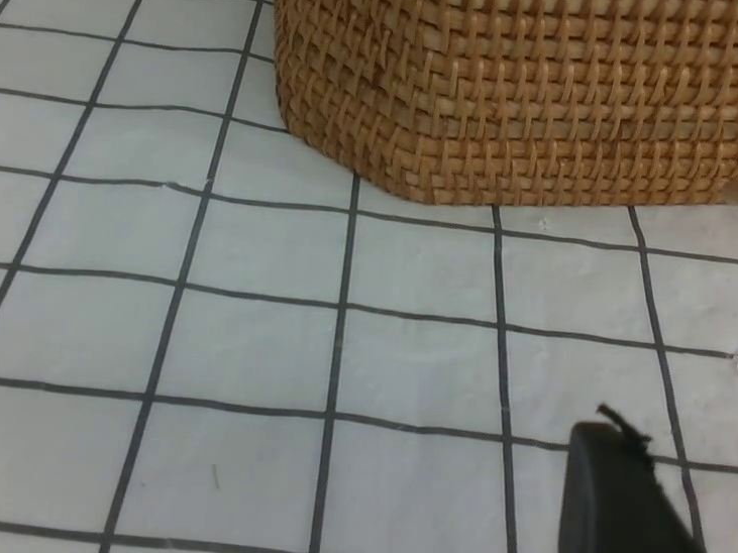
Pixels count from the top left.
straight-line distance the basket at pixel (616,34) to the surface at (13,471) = 199 millimetres
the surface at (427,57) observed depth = 262 millimetres
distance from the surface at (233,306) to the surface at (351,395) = 45 millimetres
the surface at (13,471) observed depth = 223 millimetres
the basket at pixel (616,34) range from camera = 260 millimetres
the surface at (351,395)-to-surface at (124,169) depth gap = 49 millimetres
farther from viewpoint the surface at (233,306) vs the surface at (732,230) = The surface at (732,230)
